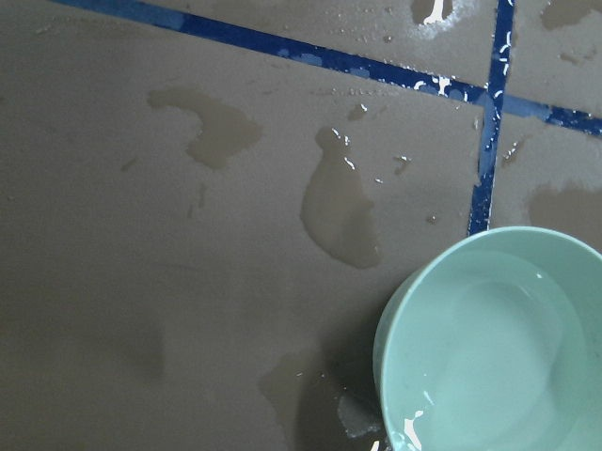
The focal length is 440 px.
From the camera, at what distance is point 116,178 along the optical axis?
19.5 centimetres

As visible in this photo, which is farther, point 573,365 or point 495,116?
point 495,116

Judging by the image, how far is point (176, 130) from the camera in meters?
0.20

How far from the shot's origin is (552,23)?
23.3 centimetres

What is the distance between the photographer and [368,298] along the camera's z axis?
0.21m

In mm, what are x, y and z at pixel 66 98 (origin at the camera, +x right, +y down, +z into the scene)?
(-104, -58, 194)

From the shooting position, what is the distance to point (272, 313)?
0.657 feet

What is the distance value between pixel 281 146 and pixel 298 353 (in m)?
0.10

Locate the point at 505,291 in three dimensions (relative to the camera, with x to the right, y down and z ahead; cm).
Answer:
(9.8, 3.1, 21.0)

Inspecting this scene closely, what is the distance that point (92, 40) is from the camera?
0.20 m

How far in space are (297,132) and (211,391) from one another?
12.5 centimetres

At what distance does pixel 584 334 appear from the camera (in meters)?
0.20

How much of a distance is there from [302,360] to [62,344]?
0.341 feet

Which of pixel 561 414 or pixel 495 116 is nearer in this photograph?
pixel 561 414

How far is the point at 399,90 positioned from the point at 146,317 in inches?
6.33

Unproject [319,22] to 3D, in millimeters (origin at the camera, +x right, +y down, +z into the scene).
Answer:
(9, -101, 214)

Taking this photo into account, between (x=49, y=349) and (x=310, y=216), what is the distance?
0.13m

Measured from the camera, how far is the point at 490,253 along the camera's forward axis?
193mm

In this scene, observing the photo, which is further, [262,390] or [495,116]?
[495,116]

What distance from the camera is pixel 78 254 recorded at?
0.624ft

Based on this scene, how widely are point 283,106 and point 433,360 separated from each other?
0.455 feet
